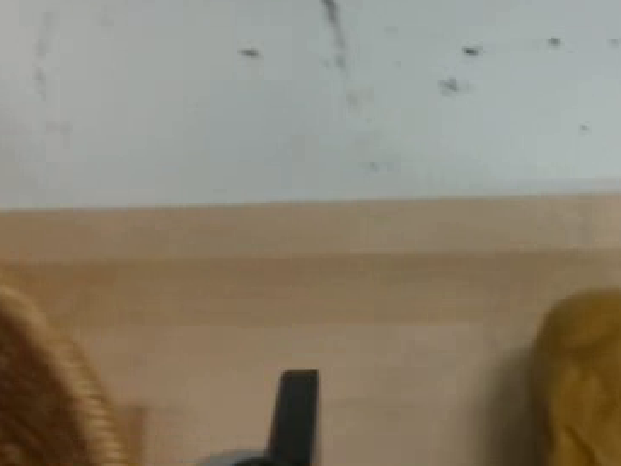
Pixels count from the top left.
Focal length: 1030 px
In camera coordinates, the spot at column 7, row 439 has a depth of 0.335 meters.
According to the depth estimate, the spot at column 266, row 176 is 0.380 meters from the camera.
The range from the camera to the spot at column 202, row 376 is 0.347 meters.
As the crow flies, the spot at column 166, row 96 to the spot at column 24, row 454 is 0.142 meters.
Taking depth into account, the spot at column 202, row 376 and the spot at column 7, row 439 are 0.063 meters apart.
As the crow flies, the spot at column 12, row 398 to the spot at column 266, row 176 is 0.116 meters.
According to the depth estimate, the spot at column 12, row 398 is 0.327 meters from the camera.
